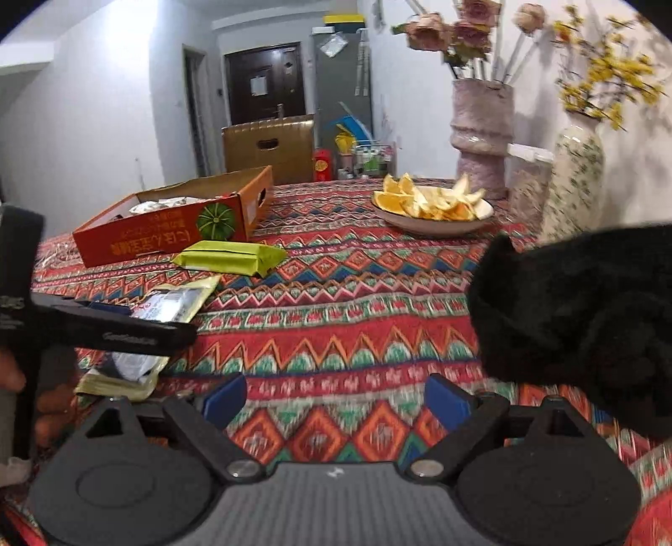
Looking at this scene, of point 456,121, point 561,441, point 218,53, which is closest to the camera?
point 561,441

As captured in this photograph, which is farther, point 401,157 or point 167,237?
point 401,157

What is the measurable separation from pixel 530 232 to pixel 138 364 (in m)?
0.50

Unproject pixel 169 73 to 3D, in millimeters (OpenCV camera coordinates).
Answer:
(-1704, -2337, 2183)

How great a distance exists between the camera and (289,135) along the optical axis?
1.14 metres

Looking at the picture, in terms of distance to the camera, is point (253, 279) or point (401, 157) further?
point (401, 157)

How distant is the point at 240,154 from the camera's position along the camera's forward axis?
1150mm

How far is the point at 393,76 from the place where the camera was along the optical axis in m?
1.56

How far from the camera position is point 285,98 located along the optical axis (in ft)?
12.67

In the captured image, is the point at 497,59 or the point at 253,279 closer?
the point at 253,279

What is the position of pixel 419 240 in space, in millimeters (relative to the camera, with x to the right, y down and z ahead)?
(103, -78, 378)

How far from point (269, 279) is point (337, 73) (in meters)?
2.95

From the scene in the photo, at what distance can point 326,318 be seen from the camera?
26.1 cm

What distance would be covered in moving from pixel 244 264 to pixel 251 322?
92 millimetres

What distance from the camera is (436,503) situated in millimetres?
45

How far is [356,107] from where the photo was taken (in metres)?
2.57

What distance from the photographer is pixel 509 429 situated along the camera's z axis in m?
0.08

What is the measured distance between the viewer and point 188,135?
2861mm

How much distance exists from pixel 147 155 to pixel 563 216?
3.11 meters

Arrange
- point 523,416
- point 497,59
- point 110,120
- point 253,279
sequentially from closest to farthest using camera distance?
point 523,416
point 253,279
point 497,59
point 110,120

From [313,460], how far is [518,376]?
142 mm

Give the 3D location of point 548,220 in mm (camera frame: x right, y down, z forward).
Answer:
(261, -102, 312)

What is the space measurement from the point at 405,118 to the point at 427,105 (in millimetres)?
419
